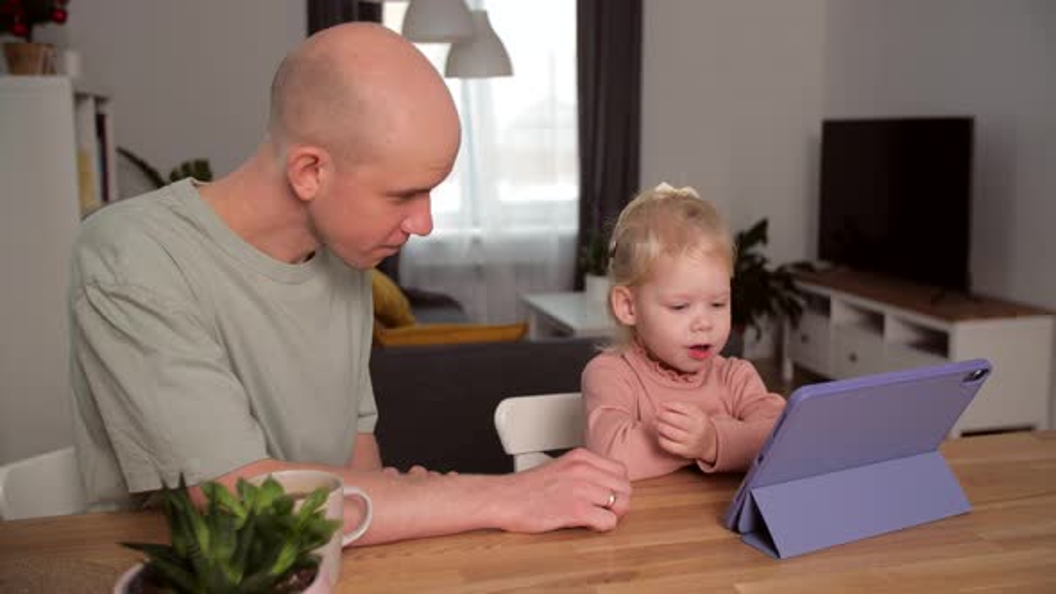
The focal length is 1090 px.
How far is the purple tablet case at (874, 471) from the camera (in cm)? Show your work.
Endpoints: (727, 525), (990, 365)
Real size ≈ 32.2 cm
Apparent size = √((990 − 727)² + (525 − 365)²) = 308 px
Depth = focal length × real size / apparent size = 1090 × 32.2 / 308 = 114.0 cm
